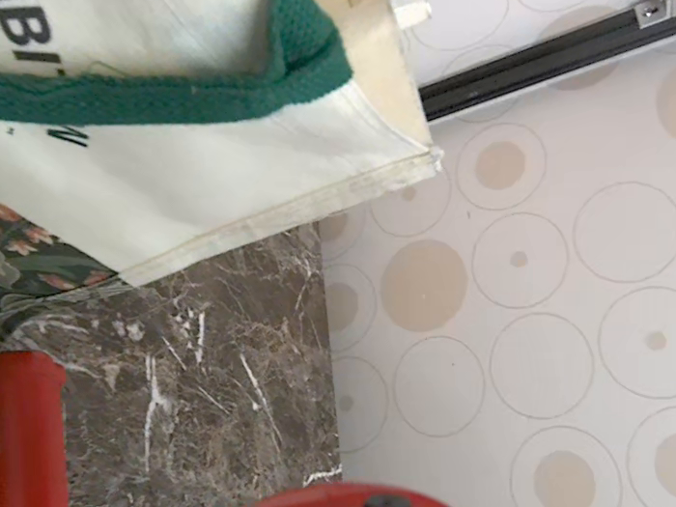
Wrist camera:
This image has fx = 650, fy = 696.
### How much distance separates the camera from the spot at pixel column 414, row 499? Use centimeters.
Its depth is about 8.5 cm.

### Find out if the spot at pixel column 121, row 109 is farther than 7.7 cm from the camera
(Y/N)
Y

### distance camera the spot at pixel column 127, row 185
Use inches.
I'd estimate 9.0 in.

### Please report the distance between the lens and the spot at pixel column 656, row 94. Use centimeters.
71.0 cm or so.

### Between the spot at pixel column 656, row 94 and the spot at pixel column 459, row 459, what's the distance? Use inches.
Around 16.8 in, point to point.

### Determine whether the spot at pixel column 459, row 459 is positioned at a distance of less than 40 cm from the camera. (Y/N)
N

